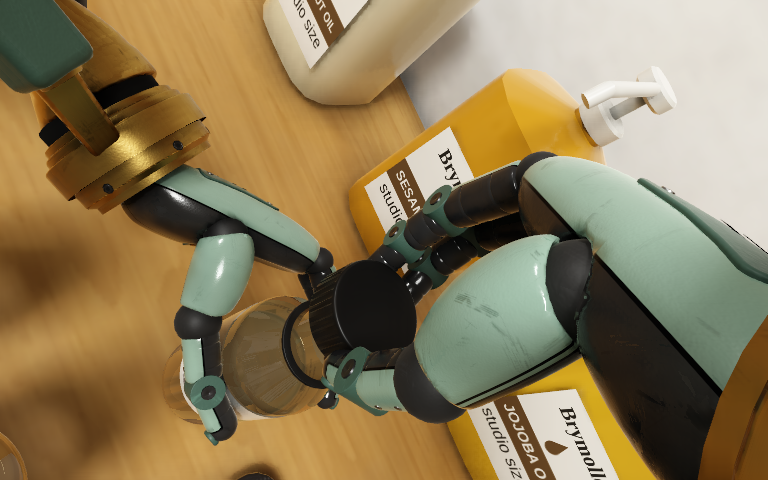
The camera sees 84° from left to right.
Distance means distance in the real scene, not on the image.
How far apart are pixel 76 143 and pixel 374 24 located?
0.824ft

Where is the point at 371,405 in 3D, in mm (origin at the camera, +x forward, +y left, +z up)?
(111, 3, -43)

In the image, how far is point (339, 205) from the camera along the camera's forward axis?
0.39 m

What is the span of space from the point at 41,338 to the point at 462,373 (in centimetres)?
24.2

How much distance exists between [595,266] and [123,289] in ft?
0.88

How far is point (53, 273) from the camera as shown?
0.24 m

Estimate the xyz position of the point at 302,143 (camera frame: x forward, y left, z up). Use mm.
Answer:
(391, 74, 88)

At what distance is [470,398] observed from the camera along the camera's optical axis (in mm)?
86

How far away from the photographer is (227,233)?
0.600 feet

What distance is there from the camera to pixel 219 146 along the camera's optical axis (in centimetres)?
33.4

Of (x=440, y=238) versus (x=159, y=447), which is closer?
(x=440, y=238)

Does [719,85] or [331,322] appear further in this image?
[719,85]

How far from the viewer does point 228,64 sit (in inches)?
14.48

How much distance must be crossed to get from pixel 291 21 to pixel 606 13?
278 mm

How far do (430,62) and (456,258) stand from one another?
0.41m

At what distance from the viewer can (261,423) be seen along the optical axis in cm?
28.2

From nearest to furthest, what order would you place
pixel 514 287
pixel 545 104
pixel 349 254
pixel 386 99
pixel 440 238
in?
pixel 514 287 → pixel 440 238 → pixel 545 104 → pixel 349 254 → pixel 386 99

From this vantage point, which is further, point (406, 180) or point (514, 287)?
point (406, 180)

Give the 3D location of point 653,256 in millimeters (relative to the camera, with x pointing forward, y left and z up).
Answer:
(63, -39, -2)

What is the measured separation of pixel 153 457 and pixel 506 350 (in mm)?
242

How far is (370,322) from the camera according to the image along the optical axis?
0.14m

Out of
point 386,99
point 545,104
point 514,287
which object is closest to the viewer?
point 514,287

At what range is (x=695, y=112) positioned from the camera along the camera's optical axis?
0.36 meters
